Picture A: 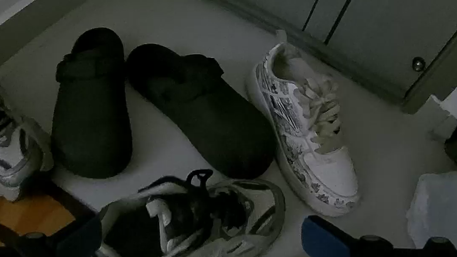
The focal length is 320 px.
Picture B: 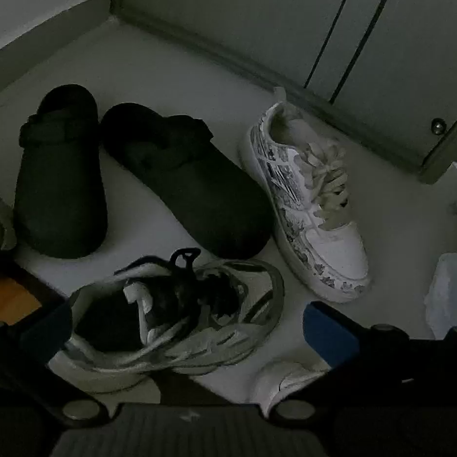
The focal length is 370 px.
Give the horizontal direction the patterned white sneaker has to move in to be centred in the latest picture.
left
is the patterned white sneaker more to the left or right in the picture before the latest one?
right
